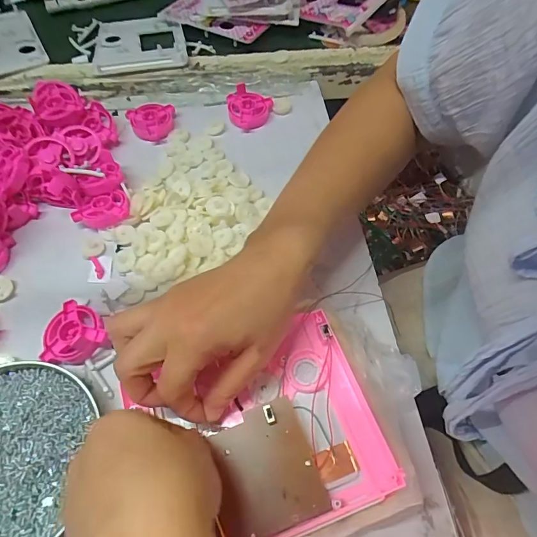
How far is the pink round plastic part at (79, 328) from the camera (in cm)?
34.4
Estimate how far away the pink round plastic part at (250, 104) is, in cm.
48.3
